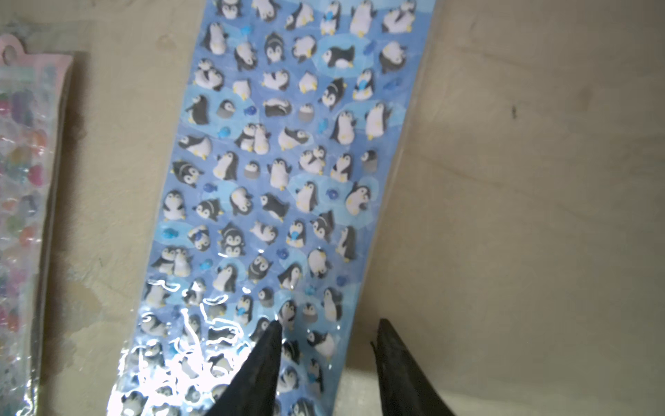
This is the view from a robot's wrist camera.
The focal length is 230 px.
If the jaws kept going straight ahead, would they pass within 3 cm of the blue penguin sheet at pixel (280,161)?
Answer:
No.
Looking at this photo, what's the depth of the blue penguin sheet?
Answer:
9.9 cm.
